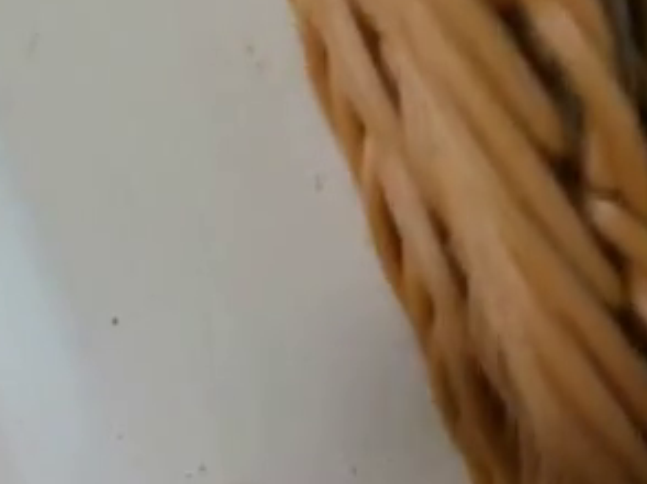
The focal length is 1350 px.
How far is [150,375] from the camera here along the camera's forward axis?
0.163 m

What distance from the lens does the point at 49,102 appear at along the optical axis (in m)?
0.158

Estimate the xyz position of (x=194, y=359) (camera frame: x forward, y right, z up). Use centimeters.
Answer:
(16.6, -1.6, -1.5)

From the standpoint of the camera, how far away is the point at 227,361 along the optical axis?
16.8cm

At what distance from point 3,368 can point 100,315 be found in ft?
0.044

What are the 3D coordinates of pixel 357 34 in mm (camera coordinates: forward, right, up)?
(157, 4, 24)

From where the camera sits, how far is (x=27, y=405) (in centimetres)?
15.5

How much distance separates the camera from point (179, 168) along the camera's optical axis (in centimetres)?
16.6

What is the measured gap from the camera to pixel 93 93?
0.160m

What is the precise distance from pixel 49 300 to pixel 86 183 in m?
0.015

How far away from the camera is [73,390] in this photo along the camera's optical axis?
0.158 metres

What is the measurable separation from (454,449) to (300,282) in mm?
32

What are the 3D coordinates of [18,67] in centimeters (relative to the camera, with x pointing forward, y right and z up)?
(15.6, -3.6, 2.1)

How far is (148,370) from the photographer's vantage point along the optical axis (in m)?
0.163

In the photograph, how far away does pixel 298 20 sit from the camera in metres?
0.171

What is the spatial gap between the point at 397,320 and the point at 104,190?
0.044 meters

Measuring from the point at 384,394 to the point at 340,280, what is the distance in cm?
1.6
